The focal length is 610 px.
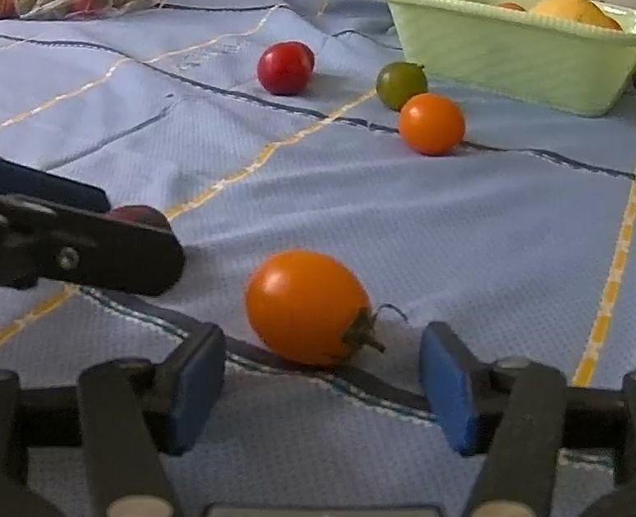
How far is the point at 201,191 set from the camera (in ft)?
0.790

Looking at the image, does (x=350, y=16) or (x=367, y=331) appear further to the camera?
(x=350, y=16)

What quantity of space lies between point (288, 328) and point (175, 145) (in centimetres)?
15.2

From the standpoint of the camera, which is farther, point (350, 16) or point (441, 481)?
point (350, 16)

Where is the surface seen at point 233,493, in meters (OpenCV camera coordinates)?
(-0.019, 0.053, 0.132)

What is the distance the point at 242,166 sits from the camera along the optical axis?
25.9cm

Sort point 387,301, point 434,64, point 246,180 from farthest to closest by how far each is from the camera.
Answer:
point 434,64 → point 246,180 → point 387,301

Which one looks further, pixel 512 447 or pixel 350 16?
pixel 350 16

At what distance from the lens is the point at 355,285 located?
15.9cm

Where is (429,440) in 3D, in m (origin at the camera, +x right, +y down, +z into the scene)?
(0.027, 0.045, 0.144)

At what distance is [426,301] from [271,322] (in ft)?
0.174

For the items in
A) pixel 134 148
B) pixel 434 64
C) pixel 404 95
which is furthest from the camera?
pixel 434 64

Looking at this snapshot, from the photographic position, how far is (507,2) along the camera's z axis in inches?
16.83

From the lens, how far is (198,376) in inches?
4.19

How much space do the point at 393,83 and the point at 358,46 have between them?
119 mm

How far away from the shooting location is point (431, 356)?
0.420 ft

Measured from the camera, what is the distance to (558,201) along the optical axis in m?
0.234

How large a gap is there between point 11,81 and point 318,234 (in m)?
0.273

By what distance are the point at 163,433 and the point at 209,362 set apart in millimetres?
24

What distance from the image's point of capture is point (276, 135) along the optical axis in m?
0.286

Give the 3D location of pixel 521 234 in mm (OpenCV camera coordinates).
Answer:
(74, -8, 215)

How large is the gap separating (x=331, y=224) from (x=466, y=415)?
13.0 cm

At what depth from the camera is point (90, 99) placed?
326 mm
